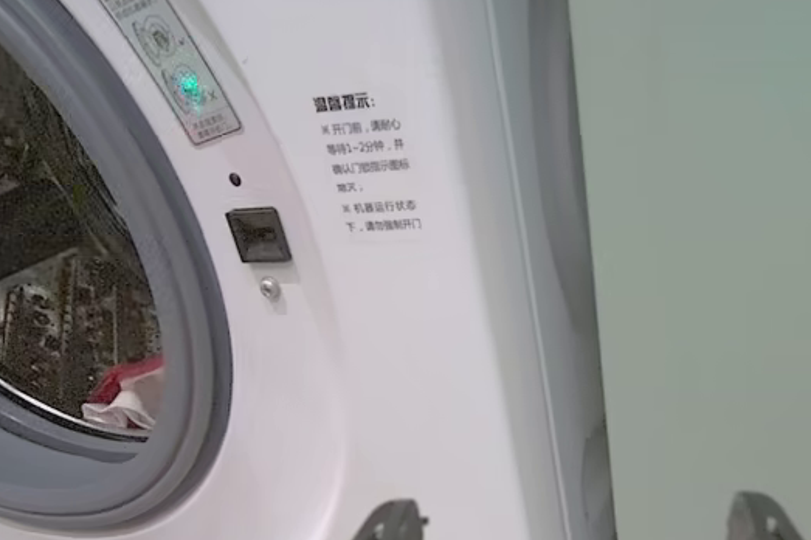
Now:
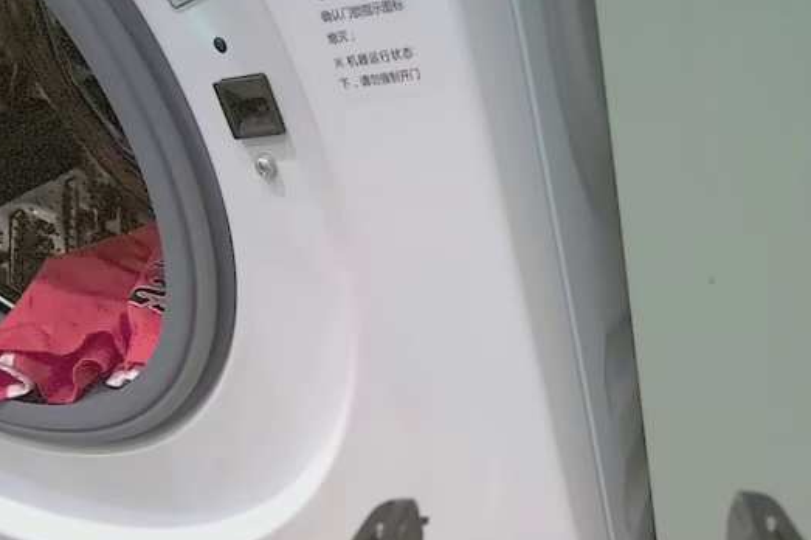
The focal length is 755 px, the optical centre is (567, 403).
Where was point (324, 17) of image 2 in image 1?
[335, 170]
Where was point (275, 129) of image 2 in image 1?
[281, 256]
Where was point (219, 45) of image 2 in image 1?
[234, 180]
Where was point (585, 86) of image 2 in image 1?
[570, 235]
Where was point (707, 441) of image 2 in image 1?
out of view
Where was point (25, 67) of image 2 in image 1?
[36, 150]
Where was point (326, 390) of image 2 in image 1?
[311, 491]
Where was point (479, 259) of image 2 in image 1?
[466, 384]
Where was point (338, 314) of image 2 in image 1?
[329, 422]
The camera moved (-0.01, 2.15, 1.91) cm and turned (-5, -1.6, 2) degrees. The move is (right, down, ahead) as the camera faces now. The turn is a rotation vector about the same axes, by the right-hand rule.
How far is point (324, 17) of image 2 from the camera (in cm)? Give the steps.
Same point in image 1: (335, 170)
Lens distortion: small
With the camera's turn undone = (335, 170) rotated by (5, 1.6, -2) degrees = (342, 106)
Parallax in y = 106 - 17 = 89 px
Pixels from centre = 106 - 403 = -297 px
Depth = (focal length * move down - pixels from centre * move ahead) / parallax = (755 * 2.15 - (-297) * 1.91) / 89 = (1623.25 - (-567.27)) / 89 = 2190.52 / 89 = 24.6 cm
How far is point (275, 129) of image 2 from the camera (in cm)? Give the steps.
Same point in image 1: (281, 256)
Lens distortion: small
With the camera's turn undone = (281, 256) rotated by (5, 1.6, -2) degrees = (293, 198)
Parallax in y = 198 - 129 = 69 px
Pixels from centre = 198 - 403 = -205 px
Depth = (focal length * move down - pixels from centre * move ahead) / parallax = (755 * 2.15 - (-205) * 1.91) / 69 = (1623.25 - (-391.55)) / 69 = 2014.8 / 69 = 29.2 cm
